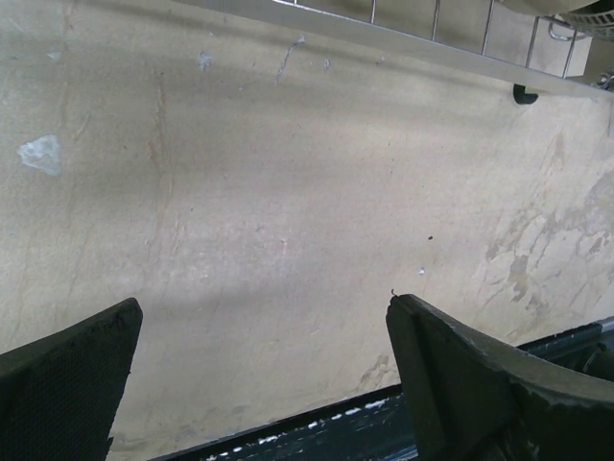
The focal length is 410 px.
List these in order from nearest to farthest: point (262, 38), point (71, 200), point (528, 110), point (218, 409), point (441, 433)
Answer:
point (441, 433) < point (71, 200) < point (262, 38) < point (218, 409) < point (528, 110)

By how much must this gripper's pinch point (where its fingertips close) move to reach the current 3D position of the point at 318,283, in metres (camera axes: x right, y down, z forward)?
(0.020, 0.008, 0.121)

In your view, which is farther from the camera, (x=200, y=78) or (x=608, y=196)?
(x=608, y=196)

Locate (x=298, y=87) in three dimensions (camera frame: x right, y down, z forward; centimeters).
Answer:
(-0.5, -7.8, 22.7)

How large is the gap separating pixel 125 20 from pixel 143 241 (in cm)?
10.2

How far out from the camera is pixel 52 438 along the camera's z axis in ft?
0.302

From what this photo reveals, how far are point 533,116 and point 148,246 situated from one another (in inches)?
12.06

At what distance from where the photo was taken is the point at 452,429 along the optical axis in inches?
4.09

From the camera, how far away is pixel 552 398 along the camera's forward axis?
67 mm

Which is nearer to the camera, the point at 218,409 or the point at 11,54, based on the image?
the point at 11,54

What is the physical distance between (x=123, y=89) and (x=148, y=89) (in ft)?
0.036

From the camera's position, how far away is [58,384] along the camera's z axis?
0.094m

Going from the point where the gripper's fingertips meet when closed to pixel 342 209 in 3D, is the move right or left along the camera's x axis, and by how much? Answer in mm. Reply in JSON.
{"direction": "right", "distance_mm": 35}

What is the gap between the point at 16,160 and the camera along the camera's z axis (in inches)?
6.71

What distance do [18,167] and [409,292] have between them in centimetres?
25.7

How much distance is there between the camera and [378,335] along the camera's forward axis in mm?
310

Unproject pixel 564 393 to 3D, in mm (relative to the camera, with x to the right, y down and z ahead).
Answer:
(42, 27, 68)

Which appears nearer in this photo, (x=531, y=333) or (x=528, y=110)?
(x=528, y=110)

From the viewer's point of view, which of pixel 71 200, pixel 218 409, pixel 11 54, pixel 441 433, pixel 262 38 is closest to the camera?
pixel 441 433

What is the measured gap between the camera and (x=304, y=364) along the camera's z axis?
0.281 metres

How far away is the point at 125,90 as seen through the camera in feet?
0.605

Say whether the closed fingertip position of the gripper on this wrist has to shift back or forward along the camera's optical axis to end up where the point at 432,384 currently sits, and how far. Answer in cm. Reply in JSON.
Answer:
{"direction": "back", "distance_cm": 2.7}

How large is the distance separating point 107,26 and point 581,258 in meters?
0.464

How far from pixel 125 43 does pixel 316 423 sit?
26.7cm

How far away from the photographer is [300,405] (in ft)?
0.951

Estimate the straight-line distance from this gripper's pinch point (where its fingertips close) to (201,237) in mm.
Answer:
88

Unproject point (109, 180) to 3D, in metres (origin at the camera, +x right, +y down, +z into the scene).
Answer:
(-0.093, -0.024, 0.191)
